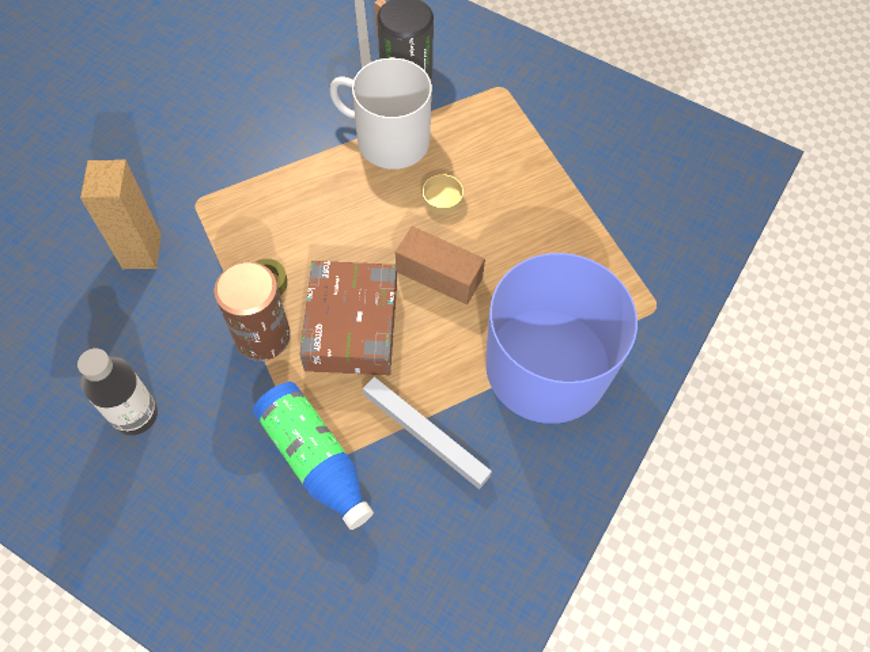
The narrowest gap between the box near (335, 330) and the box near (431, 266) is 14 millimetres.
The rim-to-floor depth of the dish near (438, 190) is 15 millimetres.
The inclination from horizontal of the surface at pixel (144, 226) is 90 degrees.
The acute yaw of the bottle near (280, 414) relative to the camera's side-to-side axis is 53 degrees.
